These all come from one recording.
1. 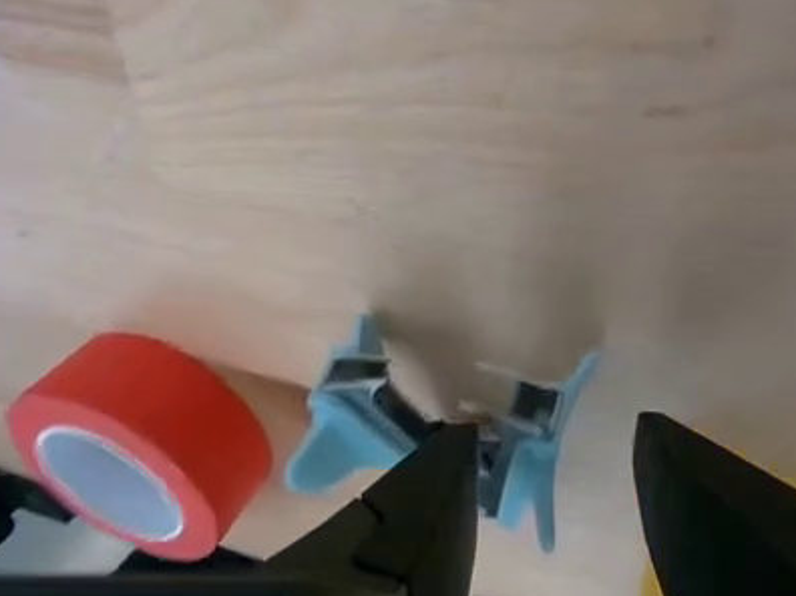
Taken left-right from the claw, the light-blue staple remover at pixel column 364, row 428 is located 1.3 inches left.
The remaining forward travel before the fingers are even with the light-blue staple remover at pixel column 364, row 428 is 0.3 inches.
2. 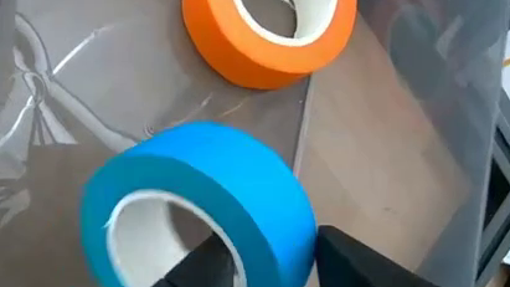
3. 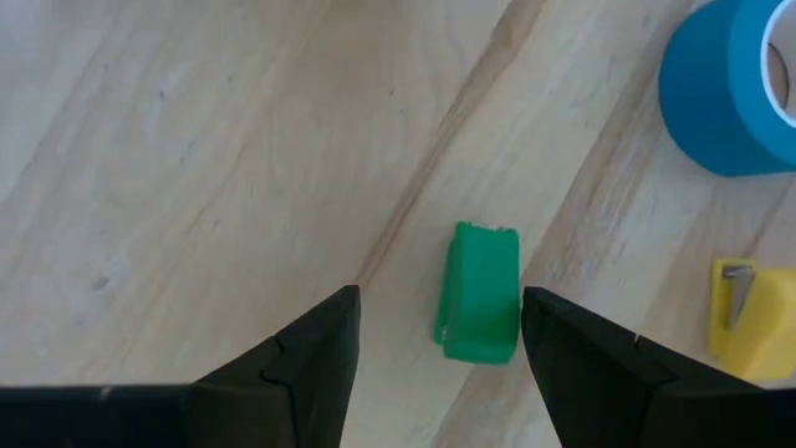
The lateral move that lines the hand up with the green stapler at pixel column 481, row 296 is 0.4 inches right.
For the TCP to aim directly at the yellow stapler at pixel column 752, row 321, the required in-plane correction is 3.9 inches right and 0.6 inches down.
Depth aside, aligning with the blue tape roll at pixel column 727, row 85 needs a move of 3.3 inches right and 2.2 inches up.
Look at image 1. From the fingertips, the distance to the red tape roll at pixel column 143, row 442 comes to 3.9 inches.
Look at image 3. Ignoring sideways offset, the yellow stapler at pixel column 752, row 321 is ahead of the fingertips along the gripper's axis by 0.4 inches.
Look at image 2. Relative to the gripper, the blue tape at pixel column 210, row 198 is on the left.
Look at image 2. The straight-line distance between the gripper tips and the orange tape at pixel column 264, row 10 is 4.0 inches.
